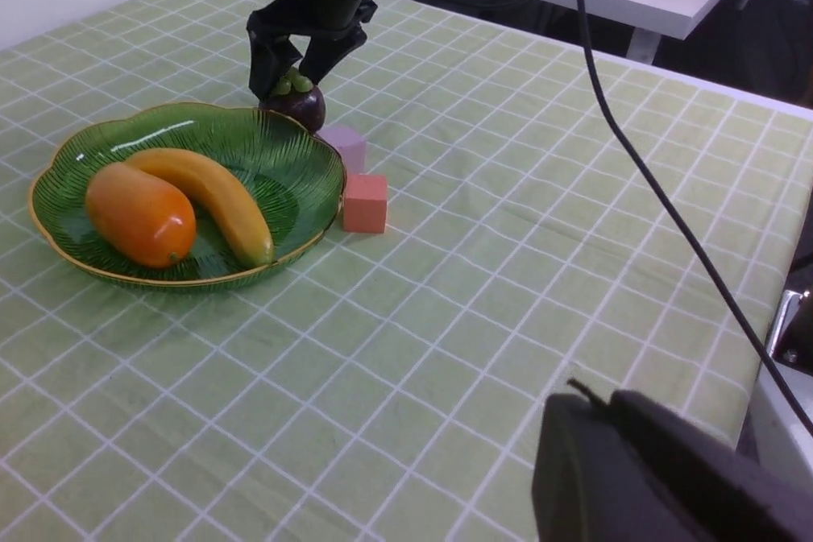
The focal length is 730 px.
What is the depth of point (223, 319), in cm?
53.0
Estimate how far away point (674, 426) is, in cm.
10.2
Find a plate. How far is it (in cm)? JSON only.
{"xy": [285, 164], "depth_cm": 64.3}
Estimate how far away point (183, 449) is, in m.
0.448
